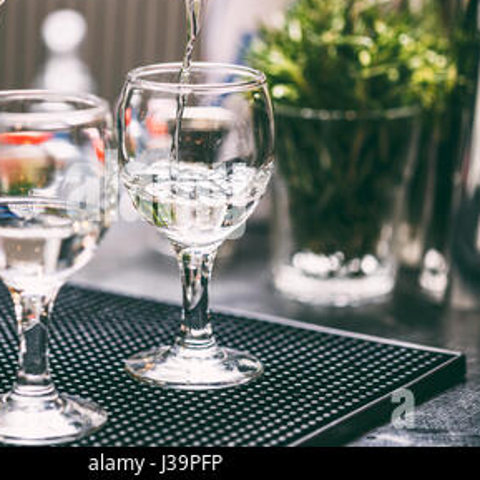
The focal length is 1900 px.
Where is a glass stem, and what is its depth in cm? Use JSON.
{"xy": [34, 344], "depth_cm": 59.7}
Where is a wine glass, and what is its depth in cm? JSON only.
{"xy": [32, 236], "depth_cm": 56.8}
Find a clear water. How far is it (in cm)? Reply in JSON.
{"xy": [195, 198], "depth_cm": 62.4}
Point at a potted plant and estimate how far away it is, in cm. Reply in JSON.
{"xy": [347, 130], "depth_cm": 77.1}
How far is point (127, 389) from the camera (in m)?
0.635
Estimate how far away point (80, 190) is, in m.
0.579
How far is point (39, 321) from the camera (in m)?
0.599
